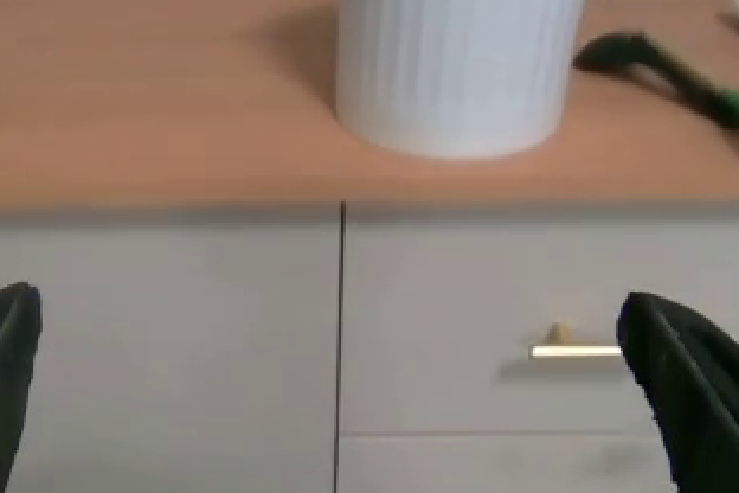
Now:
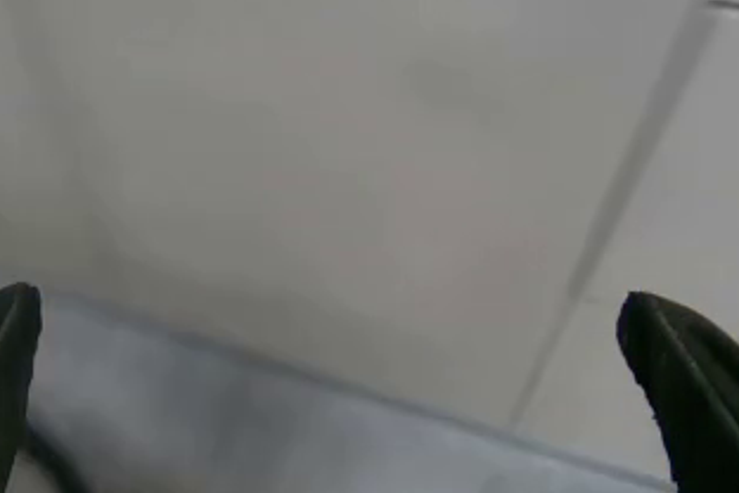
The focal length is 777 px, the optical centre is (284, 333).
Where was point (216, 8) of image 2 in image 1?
[46, 481]
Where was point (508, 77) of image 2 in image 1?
[245, 487]
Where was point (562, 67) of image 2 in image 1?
[275, 478]
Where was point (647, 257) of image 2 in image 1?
out of view
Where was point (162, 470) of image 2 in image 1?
out of view
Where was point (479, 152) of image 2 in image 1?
out of view
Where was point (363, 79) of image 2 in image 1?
out of view
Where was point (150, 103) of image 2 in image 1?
out of view
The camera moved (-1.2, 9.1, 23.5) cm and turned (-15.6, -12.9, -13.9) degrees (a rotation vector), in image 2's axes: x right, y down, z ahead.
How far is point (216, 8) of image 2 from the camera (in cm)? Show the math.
In image 1: (46, 481)
Lens distortion: small
Without the rotation = (46, 481) rotated by (15.6, 12.9, 13.9) degrees = (226, 229)
Shift in y = 229 - 8 = 221 px
Pixels from centre = 229 - 333 = -104 px
Depth = (focal length × move down - pixels from centre × move ahead) / shift = (777 × 9.1 - (-104) × 23.5) / 221 = (7070.7 - (-2444)) / 221 = 9514.7 / 221 = 43.1 cm
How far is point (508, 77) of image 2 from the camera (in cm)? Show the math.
In image 1: (245, 487)
Lens distortion: small
Without the rotation = (245, 487) rotated by (15.6, 12.9, 13.9) degrees = (410, 283)
Shift in y = 283 - 77 = 206 px
Pixels from centre = 283 - 333 = -50 px
Depth = (focal length × move down - pixels from centre × move ahead) / shift = (777 × 9.1 - (-50) × 23.5) / 206 = (7070.7 - (-1175)) / 206 = 8245.7 / 206 = 40.0 cm
